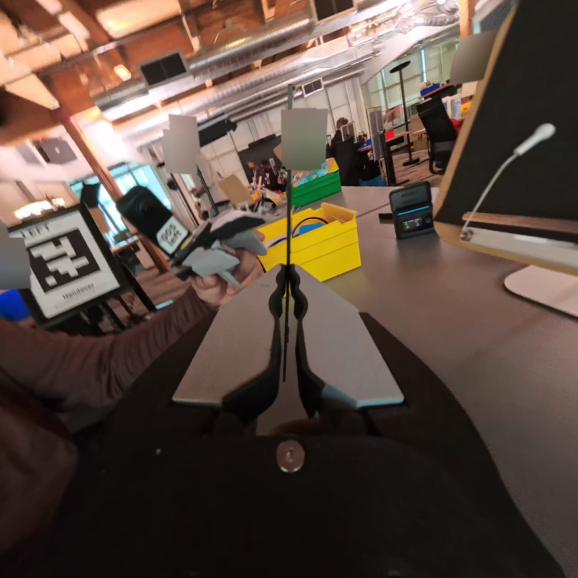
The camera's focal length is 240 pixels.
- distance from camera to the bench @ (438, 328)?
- Roughly 0.27 m.
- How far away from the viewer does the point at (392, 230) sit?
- Roughly 0.56 m.
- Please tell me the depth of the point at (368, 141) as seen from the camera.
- Roughly 4.34 m.
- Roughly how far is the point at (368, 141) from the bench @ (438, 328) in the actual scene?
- Roughly 5.04 m.
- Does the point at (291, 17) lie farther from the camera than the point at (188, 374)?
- Yes.
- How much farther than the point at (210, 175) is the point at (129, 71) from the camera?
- Roughly 2.03 m.
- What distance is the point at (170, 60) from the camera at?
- Roughly 3.44 m.
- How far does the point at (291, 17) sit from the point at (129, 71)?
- Roughly 2.62 m.
